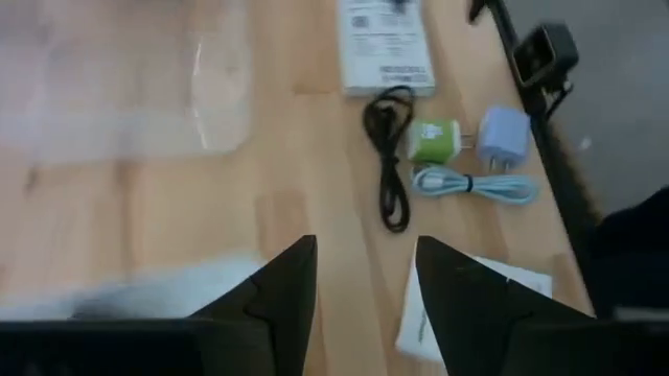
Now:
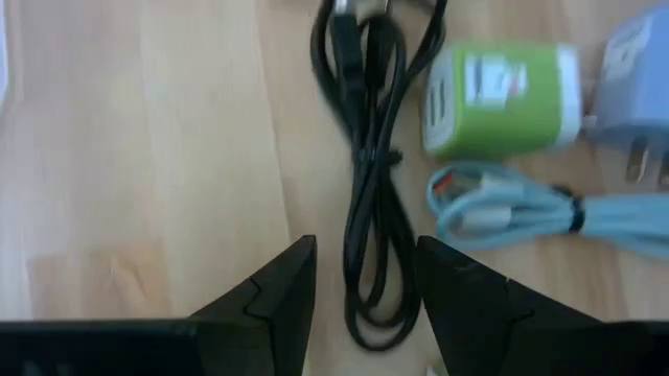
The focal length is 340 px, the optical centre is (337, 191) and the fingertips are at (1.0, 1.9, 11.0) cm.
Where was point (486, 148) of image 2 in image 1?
[430, 155]
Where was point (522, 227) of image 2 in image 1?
[448, 187]
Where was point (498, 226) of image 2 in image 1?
[438, 186]
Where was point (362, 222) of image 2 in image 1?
[384, 183]
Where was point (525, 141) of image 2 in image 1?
[442, 151]
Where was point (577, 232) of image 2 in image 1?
[470, 190]
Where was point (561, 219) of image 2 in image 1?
[464, 184]
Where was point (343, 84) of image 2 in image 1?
[375, 131]
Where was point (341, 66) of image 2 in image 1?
[375, 125]
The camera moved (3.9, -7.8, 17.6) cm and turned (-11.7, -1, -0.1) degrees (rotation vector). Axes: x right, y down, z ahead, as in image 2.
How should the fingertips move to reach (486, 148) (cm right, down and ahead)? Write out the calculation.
In image 1: (430, 155)
Lens distortion: small
With the camera's turn undone = (430, 155) rotated by (11.7, 1, 0.1) degrees = (441, 82)
Disparity in y = 82 - 148 = -66 px
Pixels from centre = 82 - 191 = -109 px
Depth = (focal length * move down - pixels from centre * move ahead) / disparity = (340 * (-7.8) - (-109) * 17.6) / (-66) = (-2652 - (-1918.4)) / (-66) = -733.6 / (-66) = 11.1 cm
Right of the camera = (x - centre x) * depth / focal length = (486 - 337) * 11.1 / 340 = 4.9 cm
Down from the camera = (y - centre y) * depth / focal length = (148 - 191) * 11.1 / 340 = -1.4 cm
Offset = (right, down, depth) - fingertips = (4.9, -1.4, 11.1) - (1.0, 1.9, 11.0) = (3.9, -3.3, 0.1) cm
Is that point where the fingertips would close? no
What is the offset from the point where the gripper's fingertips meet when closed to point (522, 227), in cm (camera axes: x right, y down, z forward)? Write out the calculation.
In image 1: (448, 187)
Lens distortion: small
With the camera's turn undone = (448, 187) rotated by (11.7, 1, 0.1) degrees = (457, 116)
Disparity in y = 116 - 227 = -111 px
Pixels from centre = 116 - 191 = -75 px
Depth = (focal length * move down - pixels from centre * move ahead) / disparity = (340 * (-7.8) - (-75) * 17.6) / (-111) = (-2652 - (-1320)) / (-111) = -1332 / (-111) = 12.0 cm
Right of the camera = (x - centre x) * depth / focal length = (522 - 337) * 12.0 / 340 = 6.5 cm
Down from the camera = (y - centre y) * depth / focal length = (227 - 191) * 12.0 / 340 = 1.3 cm
Offset = (right, down, depth) - fingertips = (6.5, 1.3, 12.0) - (1.0, 1.9, 11.0) = (5.5, -0.6, 1.0) cm
Is that point where the fingertips would close? no
